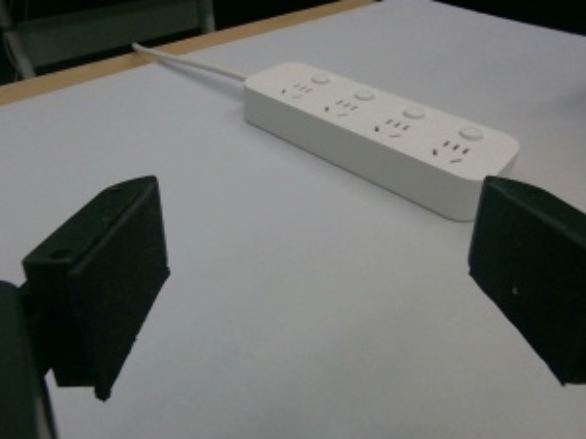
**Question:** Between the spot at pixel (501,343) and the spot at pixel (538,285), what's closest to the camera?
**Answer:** spot at pixel (538,285)

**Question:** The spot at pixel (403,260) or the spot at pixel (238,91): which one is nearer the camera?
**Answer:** spot at pixel (403,260)

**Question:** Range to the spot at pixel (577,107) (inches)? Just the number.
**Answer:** 14.8

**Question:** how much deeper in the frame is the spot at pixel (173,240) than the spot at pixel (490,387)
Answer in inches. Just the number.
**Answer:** 2.6

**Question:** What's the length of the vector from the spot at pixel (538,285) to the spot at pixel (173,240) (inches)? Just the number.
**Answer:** 7.8

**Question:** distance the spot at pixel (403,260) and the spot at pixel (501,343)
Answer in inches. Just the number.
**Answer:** 2.5

